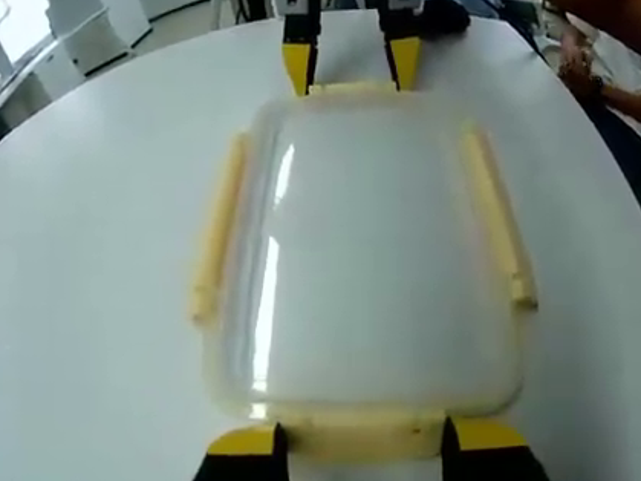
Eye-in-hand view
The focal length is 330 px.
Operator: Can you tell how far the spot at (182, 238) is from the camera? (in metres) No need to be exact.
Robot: About 0.17 m
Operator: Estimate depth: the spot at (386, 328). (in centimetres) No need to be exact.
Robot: About 13 cm
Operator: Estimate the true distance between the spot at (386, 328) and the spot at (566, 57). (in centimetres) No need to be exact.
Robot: About 82 cm
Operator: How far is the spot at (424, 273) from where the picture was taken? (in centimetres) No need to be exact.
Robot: About 14 cm
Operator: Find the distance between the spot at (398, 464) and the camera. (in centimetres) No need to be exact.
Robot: About 10 cm
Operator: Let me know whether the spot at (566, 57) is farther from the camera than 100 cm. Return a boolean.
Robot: False
